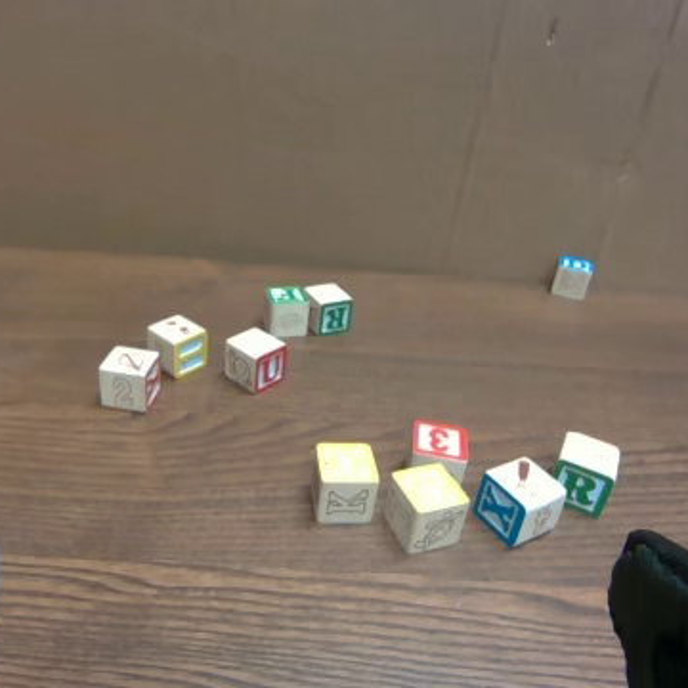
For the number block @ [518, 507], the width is 4.4 cm.
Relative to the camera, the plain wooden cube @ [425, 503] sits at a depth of 30.5 cm.
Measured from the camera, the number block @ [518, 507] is 31.1 cm away.
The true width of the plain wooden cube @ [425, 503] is 4.5 cm.
